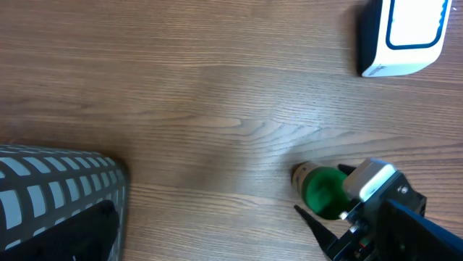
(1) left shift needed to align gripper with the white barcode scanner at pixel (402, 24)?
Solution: nope
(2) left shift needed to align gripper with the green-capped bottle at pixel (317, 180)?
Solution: nope
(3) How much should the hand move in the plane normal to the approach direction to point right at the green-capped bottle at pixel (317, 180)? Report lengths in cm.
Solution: 10.7 cm to the right / 11.4 cm down
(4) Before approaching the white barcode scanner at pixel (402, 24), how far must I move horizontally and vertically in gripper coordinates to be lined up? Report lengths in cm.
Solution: 22.7 cm to the right / 6.4 cm up
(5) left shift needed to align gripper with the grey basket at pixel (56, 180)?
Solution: yep
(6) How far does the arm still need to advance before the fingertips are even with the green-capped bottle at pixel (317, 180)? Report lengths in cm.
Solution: about 16.8 cm
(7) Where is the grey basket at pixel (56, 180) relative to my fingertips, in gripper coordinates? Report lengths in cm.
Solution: 15.4 cm to the left / 5.7 cm down / 9.4 cm forward
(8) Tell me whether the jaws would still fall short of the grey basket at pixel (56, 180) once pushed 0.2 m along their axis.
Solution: nope
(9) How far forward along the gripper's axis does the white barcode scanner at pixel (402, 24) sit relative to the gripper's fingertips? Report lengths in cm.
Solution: about 27.1 cm
